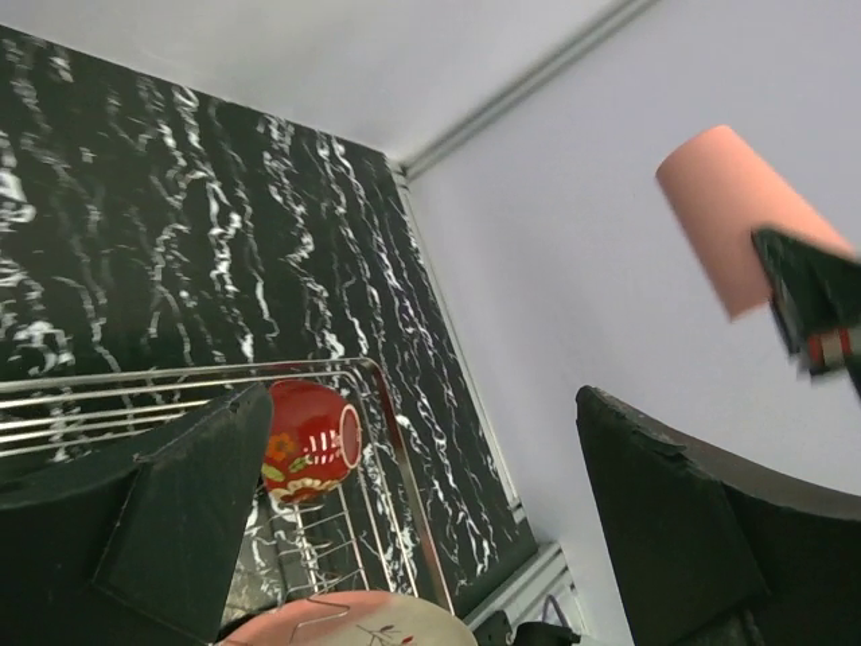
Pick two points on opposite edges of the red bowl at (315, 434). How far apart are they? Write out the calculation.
Actual span: about 10.0 cm
Edge pixels: (308, 496), (318, 384)
Span in the image = sqrt((318 - 308)^2 + (496 - 384)^2) = 112 px
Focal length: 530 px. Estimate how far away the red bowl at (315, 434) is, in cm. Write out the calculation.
Depth = focal length * actual span / span in the image = 530 * 10.0 / 112 = 47.3 cm
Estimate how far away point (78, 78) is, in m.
0.540
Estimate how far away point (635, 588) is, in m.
0.109
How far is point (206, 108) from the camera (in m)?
0.659
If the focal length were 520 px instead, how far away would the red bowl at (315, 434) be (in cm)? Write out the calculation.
Depth = focal length * actual span / span in the image = 520 * 10.0 / 112 = 46.4 cm
